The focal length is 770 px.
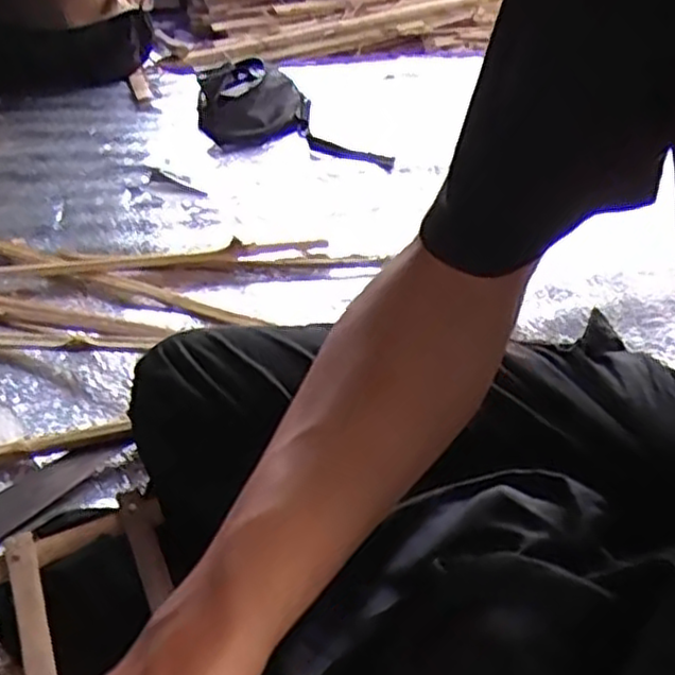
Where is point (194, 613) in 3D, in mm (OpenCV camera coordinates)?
(-54, 105, 292)

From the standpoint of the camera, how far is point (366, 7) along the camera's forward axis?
6.240ft

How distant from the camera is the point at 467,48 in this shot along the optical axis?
1724mm

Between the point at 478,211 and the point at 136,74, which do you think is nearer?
the point at 478,211

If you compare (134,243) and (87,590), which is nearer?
(87,590)

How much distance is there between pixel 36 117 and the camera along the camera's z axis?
1402 millimetres

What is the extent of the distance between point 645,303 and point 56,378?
2.010ft

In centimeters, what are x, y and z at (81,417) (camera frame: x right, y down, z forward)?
(-23.4, 7.3, 70.3)

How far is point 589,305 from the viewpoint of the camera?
0.830 metres

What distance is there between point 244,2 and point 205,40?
196mm

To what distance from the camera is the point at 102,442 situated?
646mm

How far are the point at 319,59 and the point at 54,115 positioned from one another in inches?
22.58

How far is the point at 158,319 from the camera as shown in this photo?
33.07 inches

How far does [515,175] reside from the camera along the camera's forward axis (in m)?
0.394

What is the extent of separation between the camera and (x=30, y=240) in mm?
1003

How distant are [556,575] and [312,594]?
0.344ft

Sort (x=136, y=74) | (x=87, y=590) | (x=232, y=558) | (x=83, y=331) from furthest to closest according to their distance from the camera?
(x=136, y=74) > (x=83, y=331) > (x=87, y=590) > (x=232, y=558)

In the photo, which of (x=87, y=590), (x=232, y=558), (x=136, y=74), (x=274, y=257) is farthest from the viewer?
(x=136, y=74)

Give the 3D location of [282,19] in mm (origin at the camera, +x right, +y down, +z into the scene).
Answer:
(-133, -772, 1882)

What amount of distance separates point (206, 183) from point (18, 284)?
34.2 centimetres

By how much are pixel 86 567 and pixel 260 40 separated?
1.560m

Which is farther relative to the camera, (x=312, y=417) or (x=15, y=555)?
(x=15, y=555)

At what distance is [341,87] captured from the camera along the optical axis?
63.17 inches
